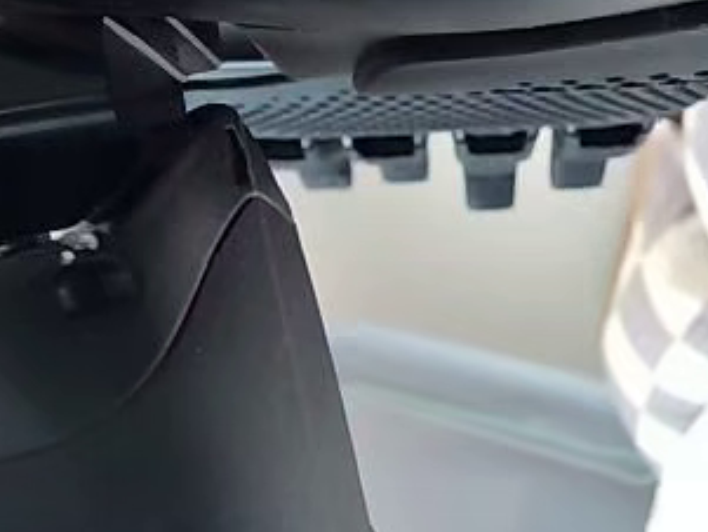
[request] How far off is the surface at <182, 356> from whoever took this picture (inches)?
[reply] 2.5 in
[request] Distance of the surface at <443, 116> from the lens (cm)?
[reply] 9.3 cm
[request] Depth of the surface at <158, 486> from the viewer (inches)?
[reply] 2.5 in
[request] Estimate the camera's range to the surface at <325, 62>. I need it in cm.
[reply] 7.5 cm
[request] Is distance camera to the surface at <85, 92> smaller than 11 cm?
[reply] yes
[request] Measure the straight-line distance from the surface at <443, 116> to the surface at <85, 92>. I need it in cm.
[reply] 4.7 cm
